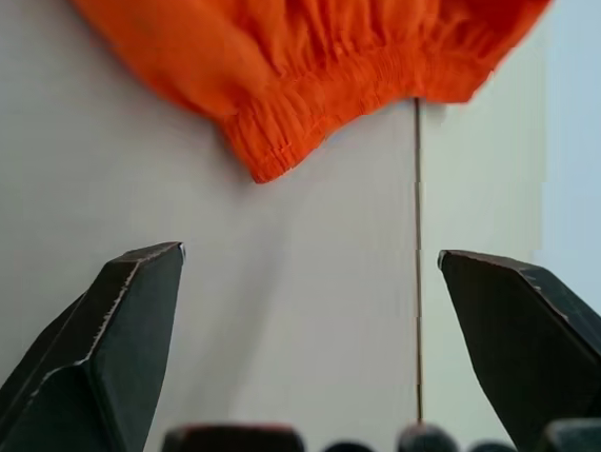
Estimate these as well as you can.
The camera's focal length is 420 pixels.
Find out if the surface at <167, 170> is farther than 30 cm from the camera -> No
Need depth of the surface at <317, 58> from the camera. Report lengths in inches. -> 6.4 in
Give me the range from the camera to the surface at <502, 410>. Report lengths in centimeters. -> 7.9 cm
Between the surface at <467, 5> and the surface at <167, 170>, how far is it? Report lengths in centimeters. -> 19.2 cm
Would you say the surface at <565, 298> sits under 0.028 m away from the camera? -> No
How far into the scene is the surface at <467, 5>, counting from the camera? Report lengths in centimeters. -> 22.4 cm
